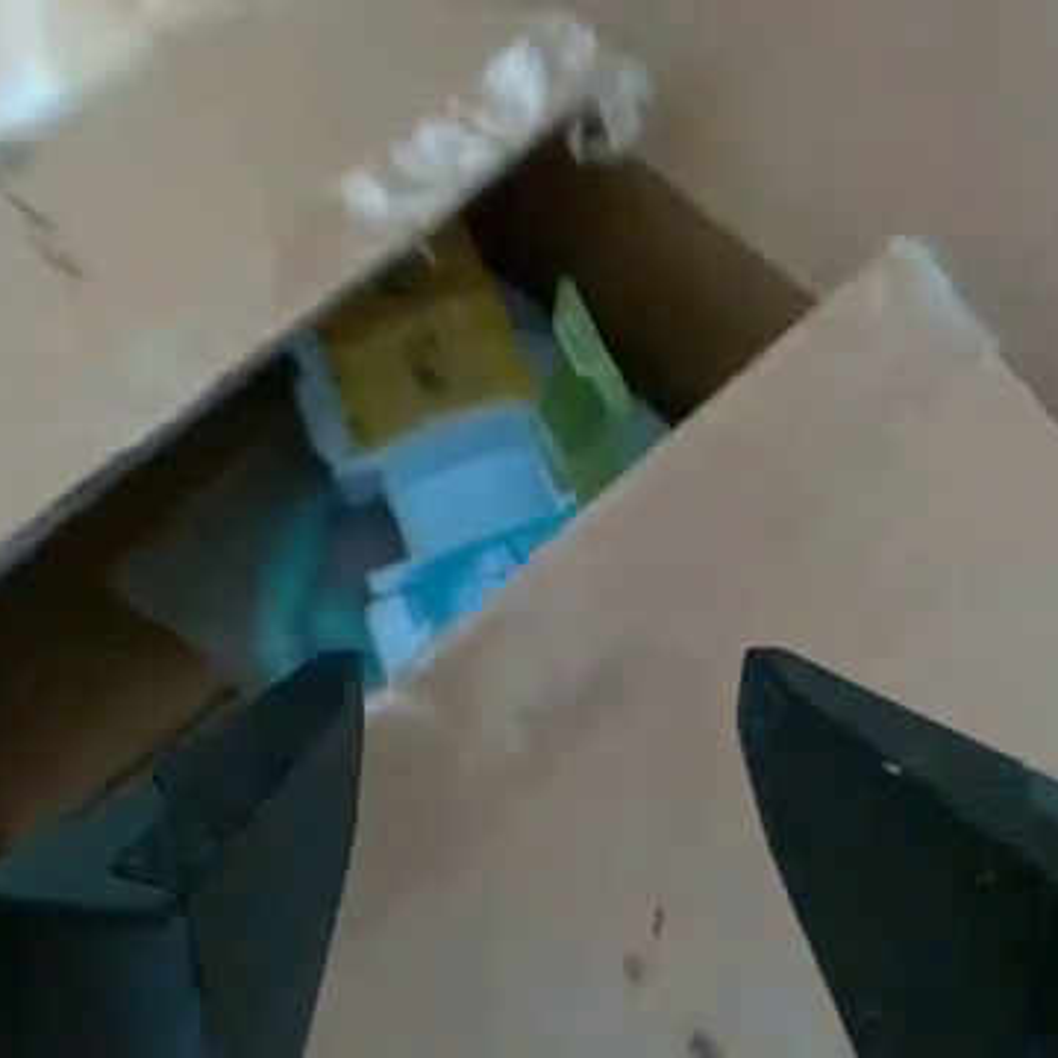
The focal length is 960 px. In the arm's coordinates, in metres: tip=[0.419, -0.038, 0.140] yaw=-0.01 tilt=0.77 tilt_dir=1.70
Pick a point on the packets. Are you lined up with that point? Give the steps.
Packets: pixel (439, 486)
Where the gripper would land if lowered vertically: (585, 824)
Offset right in the picture ≈ -0.030 m
Offset up in the picture ≈ 0.069 m
Picture right, in the arm's axes = (cos(yaw), sin(yaw)) = (cos(-0.01), sin(-0.01)) = (1.000, -0.010)
Picture up, in the arm's axes = (-sin(yaw), cos(yaw)) = (0.010, 1.000)
Move = offset right * picture right + offset up * picture up = -0.030 * (1.000, -0.010) + 0.069 * (0.010, 1.000) = (-0.029, 0.069) m
Target = tip + move = (0.419, -0.038) + (-0.029, 0.069) = (0.390, 0.031) m
Distance to move = sqrt((-0.029)^2 + 0.069^2) = 0.075 m
Lined up (within 0.02 m)? 0.075 >= 0.02, so no
